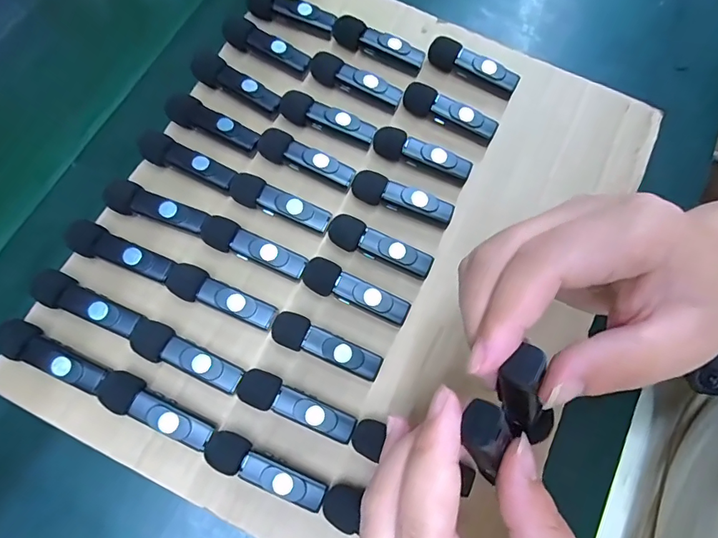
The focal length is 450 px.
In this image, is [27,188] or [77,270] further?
[27,188]

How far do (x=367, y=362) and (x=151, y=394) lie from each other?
0.380ft

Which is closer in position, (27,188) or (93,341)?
(93,341)

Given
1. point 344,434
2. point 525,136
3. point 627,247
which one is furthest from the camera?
point 525,136

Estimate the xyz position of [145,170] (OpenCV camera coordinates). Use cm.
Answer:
(-13.5, -6.3, 28.4)

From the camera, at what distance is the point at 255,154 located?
0.288 meters

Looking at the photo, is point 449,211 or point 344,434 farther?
point 449,211

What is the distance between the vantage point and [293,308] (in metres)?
0.266

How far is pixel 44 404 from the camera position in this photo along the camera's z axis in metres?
0.243

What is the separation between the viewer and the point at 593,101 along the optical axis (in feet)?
1.038

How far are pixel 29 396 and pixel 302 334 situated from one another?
0.498 ft

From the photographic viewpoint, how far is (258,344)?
0.259 m

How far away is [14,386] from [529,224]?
0.904ft

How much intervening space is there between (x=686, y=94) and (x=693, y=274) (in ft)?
0.937

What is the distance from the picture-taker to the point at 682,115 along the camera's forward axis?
13.62 inches

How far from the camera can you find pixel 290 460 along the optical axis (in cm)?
24.3

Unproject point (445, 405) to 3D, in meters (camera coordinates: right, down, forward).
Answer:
(0.028, 0.045, 0.146)

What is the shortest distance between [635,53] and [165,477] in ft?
1.488

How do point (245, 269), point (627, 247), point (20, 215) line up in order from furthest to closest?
1. point (20, 215)
2. point (245, 269)
3. point (627, 247)

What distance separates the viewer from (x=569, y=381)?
0.145 metres

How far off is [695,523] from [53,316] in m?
0.350

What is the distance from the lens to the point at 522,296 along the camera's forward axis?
0.146 metres

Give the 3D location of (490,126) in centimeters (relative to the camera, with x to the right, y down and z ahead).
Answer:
(8.7, -9.4, 29.5)
